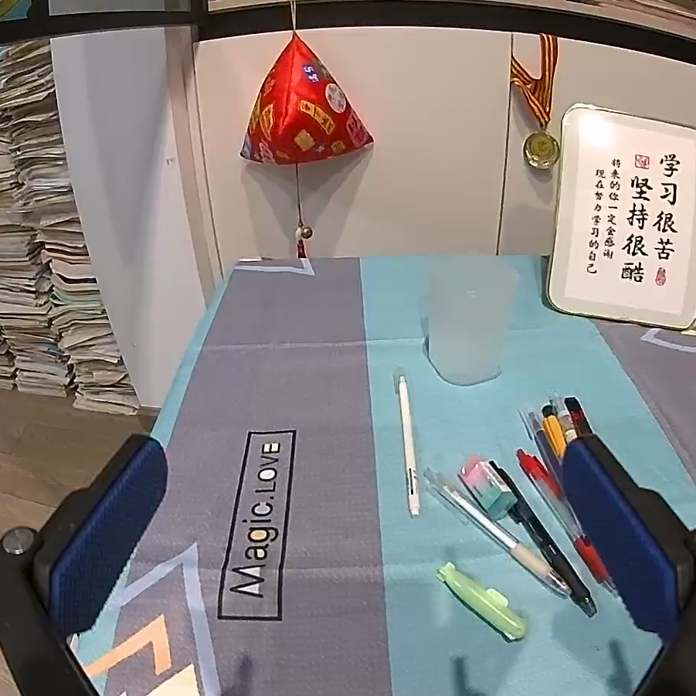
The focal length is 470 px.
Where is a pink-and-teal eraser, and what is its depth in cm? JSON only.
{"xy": [486, 487], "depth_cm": 30.3}
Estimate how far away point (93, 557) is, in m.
0.066
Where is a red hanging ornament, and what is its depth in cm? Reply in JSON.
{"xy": [303, 113], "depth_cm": 59.5}
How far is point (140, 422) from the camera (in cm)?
106.3
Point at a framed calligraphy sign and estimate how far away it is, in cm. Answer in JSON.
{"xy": [631, 217], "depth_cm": 47.4}
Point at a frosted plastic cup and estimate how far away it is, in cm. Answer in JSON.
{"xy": [470, 319], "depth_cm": 38.0}
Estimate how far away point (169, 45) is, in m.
0.611
